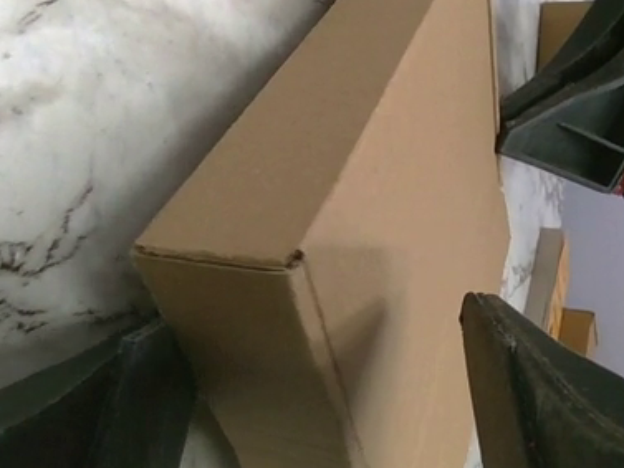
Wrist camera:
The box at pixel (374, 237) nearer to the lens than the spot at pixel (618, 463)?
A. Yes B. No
B
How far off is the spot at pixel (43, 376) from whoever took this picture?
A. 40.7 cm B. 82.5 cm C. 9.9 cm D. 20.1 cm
C
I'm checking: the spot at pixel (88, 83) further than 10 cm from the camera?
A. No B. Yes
B
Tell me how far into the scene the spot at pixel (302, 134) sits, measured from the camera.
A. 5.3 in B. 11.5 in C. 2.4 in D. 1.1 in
A
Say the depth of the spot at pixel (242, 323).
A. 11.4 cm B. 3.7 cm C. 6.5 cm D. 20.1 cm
A
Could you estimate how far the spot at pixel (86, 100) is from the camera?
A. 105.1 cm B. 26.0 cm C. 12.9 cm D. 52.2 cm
C
